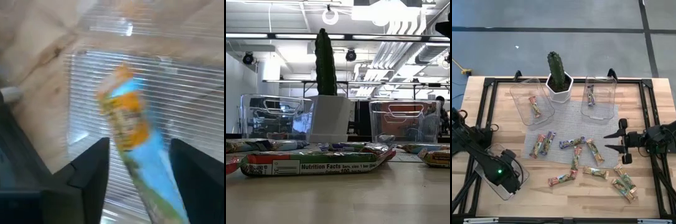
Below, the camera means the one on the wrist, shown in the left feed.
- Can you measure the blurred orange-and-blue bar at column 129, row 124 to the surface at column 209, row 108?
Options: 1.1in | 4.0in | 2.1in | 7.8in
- 2.1in
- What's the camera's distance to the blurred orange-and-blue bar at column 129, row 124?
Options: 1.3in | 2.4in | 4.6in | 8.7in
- 4.6in
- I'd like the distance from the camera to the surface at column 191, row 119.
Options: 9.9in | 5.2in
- 5.2in
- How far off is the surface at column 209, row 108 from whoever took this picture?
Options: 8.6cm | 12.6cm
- 12.6cm
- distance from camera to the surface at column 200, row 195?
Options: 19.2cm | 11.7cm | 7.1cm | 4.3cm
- 7.1cm
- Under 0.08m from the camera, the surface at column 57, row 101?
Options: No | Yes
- No
